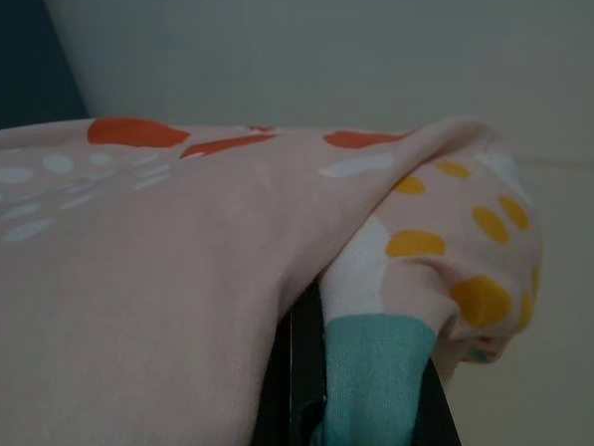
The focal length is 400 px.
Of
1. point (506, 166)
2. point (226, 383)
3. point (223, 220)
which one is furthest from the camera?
point (506, 166)

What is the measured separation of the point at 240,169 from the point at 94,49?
1.011 m

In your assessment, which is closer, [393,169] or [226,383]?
[226,383]

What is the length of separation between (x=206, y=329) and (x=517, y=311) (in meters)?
0.069

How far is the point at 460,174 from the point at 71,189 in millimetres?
145

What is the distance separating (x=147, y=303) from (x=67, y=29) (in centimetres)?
109.6

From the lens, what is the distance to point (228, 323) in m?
0.067

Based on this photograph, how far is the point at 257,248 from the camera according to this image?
0.082m

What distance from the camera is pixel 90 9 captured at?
2.911ft

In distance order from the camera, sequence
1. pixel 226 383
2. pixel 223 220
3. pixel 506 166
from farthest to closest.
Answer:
pixel 506 166
pixel 223 220
pixel 226 383

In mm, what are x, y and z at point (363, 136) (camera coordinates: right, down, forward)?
(26, -34, 158)

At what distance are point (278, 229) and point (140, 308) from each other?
3.2 cm

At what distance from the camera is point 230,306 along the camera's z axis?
2.74 inches

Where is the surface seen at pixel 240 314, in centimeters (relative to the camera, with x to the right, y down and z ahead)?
(-1.0, 1.6, 6.9)

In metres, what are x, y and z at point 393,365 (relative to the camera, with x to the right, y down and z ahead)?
(0.015, 0.023, 0.065)

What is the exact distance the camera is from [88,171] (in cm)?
19.8

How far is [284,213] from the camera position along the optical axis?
9.3 cm

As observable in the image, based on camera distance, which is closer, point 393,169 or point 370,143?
point 393,169

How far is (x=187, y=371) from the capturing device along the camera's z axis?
2.46 inches

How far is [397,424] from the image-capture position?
0.200 ft

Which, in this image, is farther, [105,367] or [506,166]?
[506,166]

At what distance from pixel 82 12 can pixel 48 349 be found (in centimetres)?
106.0

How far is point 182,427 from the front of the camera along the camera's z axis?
5.8cm
